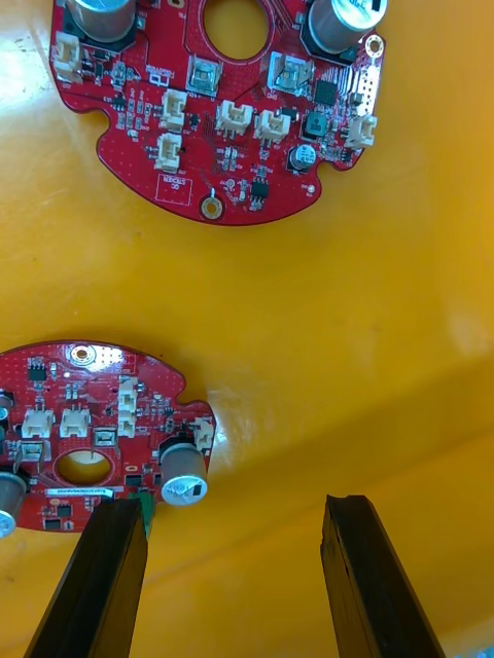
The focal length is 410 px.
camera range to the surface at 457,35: 130 mm
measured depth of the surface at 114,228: 127 mm
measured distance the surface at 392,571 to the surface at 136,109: 123 mm
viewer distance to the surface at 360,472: 186 mm
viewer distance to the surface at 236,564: 179 mm
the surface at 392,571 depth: 78 mm
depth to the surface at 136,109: 106 mm
